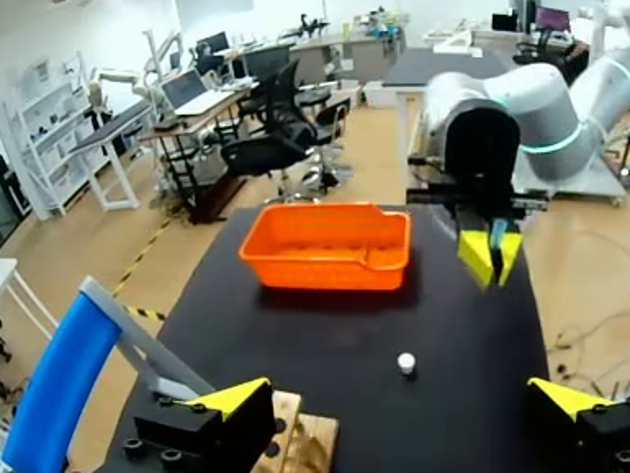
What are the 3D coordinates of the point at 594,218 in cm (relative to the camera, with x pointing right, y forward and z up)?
(169.5, 163.4, 14.2)

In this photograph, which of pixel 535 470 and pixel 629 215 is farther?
pixel 629 215

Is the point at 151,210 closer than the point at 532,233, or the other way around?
the point at 532,233

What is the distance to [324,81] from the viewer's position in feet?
12.420

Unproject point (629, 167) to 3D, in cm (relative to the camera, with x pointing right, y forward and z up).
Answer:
(241.2, 187.4, 61.4)

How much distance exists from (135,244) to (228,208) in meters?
0.805

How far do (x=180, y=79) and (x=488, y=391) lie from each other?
245.1cm

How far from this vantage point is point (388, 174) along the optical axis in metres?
2.427

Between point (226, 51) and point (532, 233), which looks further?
point (226, 51)

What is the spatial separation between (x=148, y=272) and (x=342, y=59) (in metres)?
3.058

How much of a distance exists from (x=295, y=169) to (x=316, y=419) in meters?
2.421

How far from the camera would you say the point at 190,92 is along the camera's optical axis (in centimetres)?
216.6

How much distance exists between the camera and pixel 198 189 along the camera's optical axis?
2371 mm

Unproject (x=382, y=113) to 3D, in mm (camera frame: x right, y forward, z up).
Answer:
(648, 3414, 1281)

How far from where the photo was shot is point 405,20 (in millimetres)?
3669

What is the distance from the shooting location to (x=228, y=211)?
245.6cm

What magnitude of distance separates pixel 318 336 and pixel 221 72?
200.50 inches

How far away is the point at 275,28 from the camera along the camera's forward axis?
465.9 cm

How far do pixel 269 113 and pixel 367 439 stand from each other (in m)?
1.611

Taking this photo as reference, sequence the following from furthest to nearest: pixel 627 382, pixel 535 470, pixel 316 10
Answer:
pixel 316 10 > pixel 627 382 > pixel 535 470

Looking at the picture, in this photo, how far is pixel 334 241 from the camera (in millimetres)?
701

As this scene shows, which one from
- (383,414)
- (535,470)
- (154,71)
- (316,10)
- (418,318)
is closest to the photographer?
(535,470)

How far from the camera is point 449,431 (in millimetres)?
377
